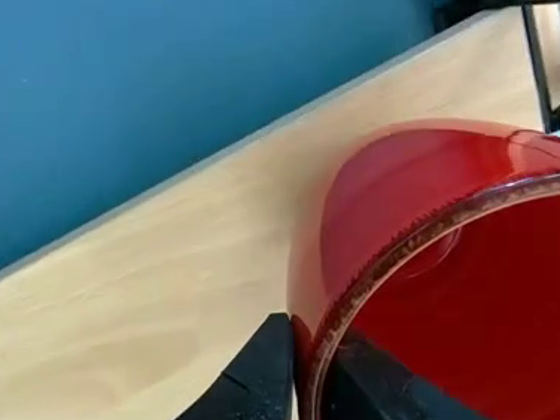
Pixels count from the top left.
I need to line up with the red mug at (495, 291). How far sideways?
A. right 2 inches
B. left 2 inches
Answer:
A
